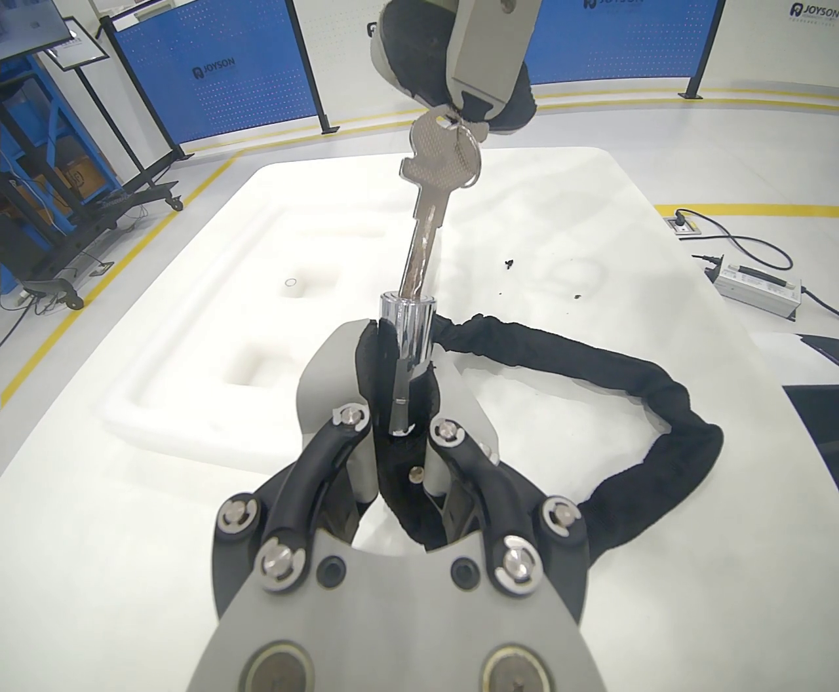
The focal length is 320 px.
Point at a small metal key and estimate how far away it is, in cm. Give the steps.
Pixel: (444, 164)
Endpoints: (406, 298), (451, 126)
Apparent size = sqrt((451 - 406)^2 + (298 - 126)^2) = 178 px
True size ≈ 5.7 cm
Depth = focal length * true size / apparent size = 320 * 5.7 / 178 = 10.2 cm
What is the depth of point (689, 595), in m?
0.14
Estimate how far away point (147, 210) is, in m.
2.20
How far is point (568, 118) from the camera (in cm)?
219.1
